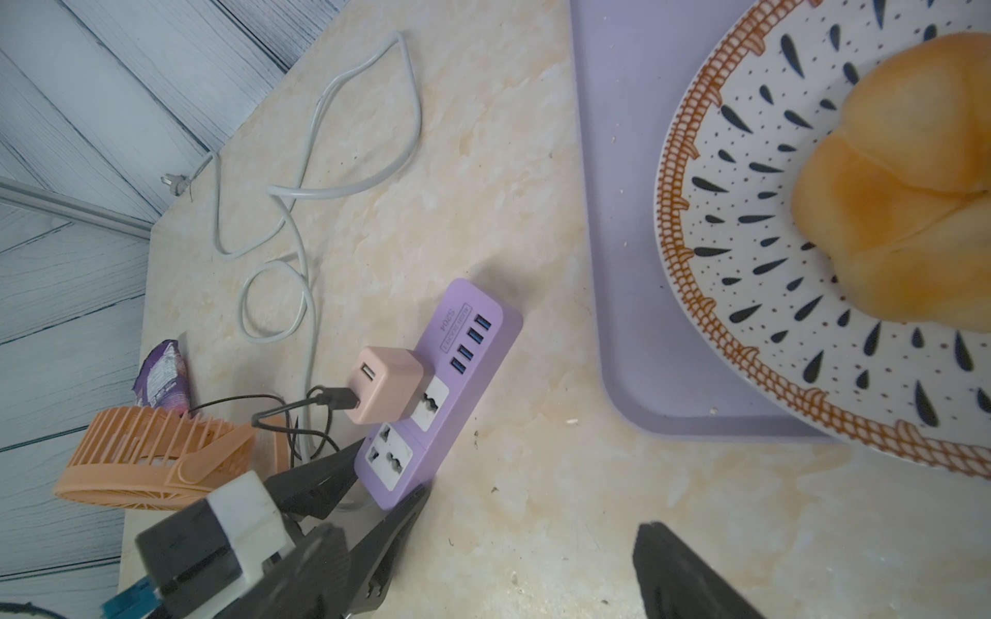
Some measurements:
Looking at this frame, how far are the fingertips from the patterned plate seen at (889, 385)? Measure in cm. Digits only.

15.8

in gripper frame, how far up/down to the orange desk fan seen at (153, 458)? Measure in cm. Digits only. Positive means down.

13.0

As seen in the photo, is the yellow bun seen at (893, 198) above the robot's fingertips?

yes

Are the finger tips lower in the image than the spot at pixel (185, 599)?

no

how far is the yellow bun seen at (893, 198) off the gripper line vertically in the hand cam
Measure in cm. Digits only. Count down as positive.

-7.0

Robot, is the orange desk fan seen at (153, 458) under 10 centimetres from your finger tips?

no

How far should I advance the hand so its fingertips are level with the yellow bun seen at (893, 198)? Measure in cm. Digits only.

6.8

